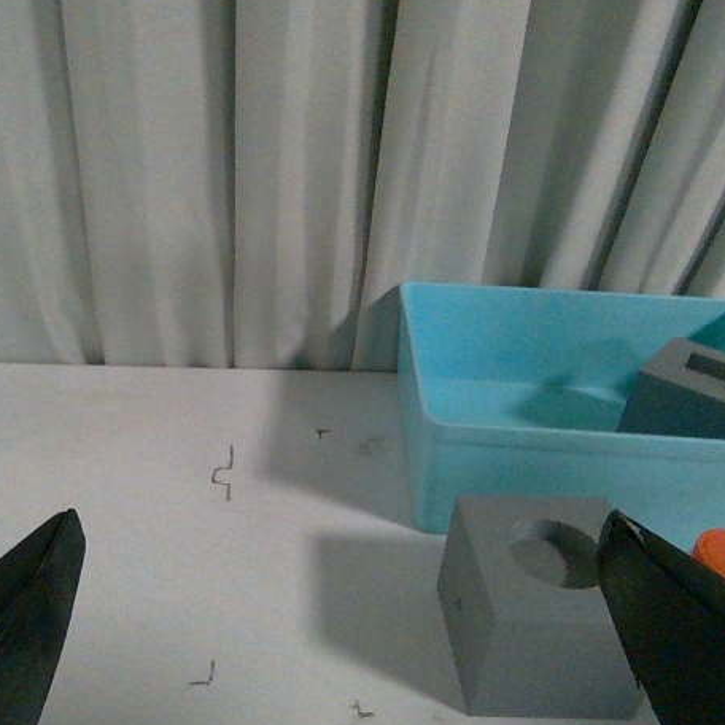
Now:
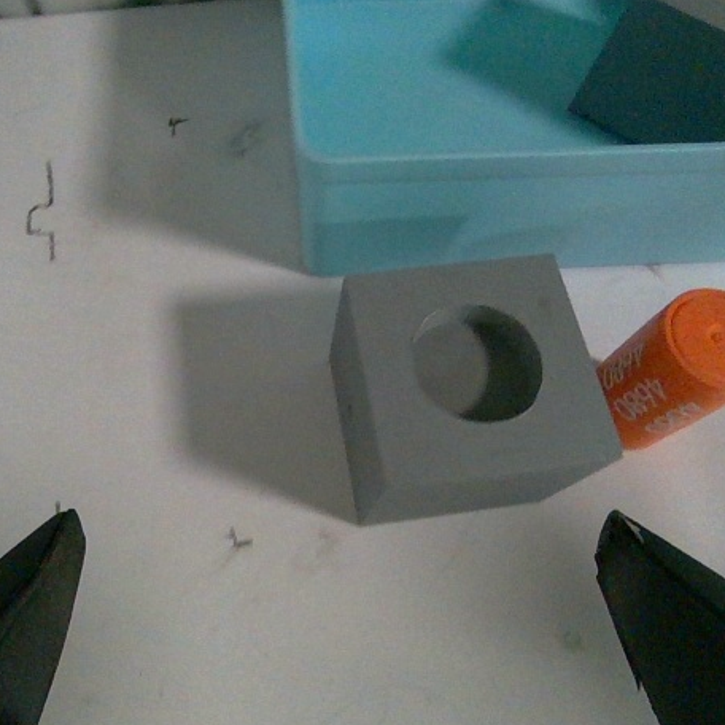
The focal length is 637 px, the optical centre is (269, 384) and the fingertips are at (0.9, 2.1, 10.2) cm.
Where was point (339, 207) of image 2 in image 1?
[448, 464]
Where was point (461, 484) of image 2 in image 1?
[552, 623]
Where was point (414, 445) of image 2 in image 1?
[513, 594]
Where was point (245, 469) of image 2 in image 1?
[369, 658]
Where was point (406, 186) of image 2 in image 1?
[496, 452]
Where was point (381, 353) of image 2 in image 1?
[485, 539]
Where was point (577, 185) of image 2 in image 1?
[624, 463]
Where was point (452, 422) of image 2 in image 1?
[541, 584]
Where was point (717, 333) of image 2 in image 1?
out of view
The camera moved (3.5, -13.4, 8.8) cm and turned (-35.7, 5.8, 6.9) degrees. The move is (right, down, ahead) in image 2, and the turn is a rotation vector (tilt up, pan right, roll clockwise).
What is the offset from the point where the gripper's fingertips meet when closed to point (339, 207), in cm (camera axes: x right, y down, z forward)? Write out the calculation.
Match in image 1: (448, 464)
Lens distortion: small
With the camera's turn undone = (448, 464) rotated by (35.7, -5.8, -6.9) degrees = (381, 19)
Parallax in y = 19 − 207 = -188 px
Pixels from centre = 19 − 384 = -365 px
Depth = (focal length × move down − pixels from centre × move ahead) ÷ parallax = (637 × (-13.4) − (-365) × 8.8) ÷ (-188) = (-8535.8 − (-3212)) ÷ (-188) = -5323.8 ÷ (-188) = 28.3 cm
Right of the camera = (x − centre x) × depth ÷ focal length = (339 − 269) × 28.3 ÷ 637 = 3.1 cm
Down from the camera = (y − centre y) × depth ÷ focal length = (207 − 384) × 28.3 ÷ 637 = -7.9 cm
Offset = (right, down, depth) − fingertips = (3.1, -7.9, 28.3) − (0.9, 2.1, 10.2) = (2.2, -10.0, 18.1) cm
Between the fingers? no
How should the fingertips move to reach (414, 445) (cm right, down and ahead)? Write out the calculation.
Match in image 1: (513, 594)
Lens distortion: small
With the camera's turn undone = (513, 594) rotated by (35.7, -5.8, -6.9) degrees = (440, 157)
Parallax in y = 157 − 445 = -288 px
Pixels from centre = 157 − 384 = -227 px
Depth = (focal length × move down − pixels from centre × move ahead) ÷ parallax = (637 × (-13.4) − (-227) × 8.8) ÷ (-288) = (-8535.8 − (-1997.6)) ÷ (-288) = -6538.2 ÷ (-288) = 22.7 cm
Right of the camera = (x − centre x) × depth ÷ focal length = (414 − 269) × 22.7 ÷ 637 = 5.2 cm
Down from the camera = (y − centre y) × depth ÷ focal length = (445 − 384) × 22.7 ÷ 637 = 2.2 cm
Offset = (right, down, depth) − fingertips = (5.2, 2.2, 22.7) − (0.9, 2.1, 10.2) = (4.3, 0.1, 12.5) cm
Between the fingers? no
